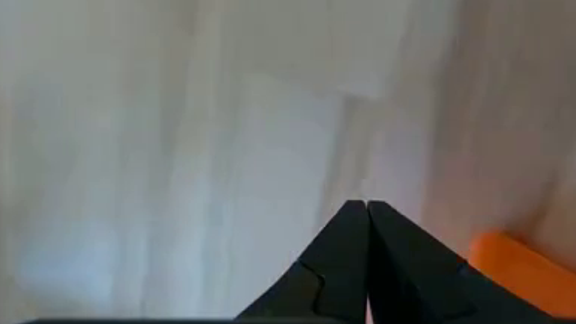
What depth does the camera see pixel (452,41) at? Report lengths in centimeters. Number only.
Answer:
13.2
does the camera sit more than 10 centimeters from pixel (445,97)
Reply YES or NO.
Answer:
YES.
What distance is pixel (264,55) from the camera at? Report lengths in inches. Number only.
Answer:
6.0
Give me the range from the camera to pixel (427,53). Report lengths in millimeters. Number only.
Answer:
135
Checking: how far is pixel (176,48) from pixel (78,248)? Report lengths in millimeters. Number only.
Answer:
100
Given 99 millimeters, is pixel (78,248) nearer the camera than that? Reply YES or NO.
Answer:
NO.
